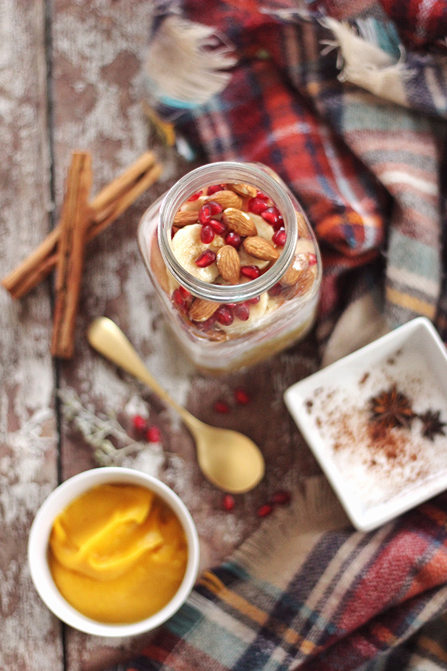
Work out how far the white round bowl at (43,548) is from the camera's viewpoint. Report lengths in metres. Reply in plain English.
0.47 meters, roughly.

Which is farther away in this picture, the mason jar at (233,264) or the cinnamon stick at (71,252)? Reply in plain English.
Farther: the cinnamon stick

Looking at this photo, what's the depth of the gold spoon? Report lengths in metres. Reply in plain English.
It's about 0.50 meters away.

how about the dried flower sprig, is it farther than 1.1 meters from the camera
No

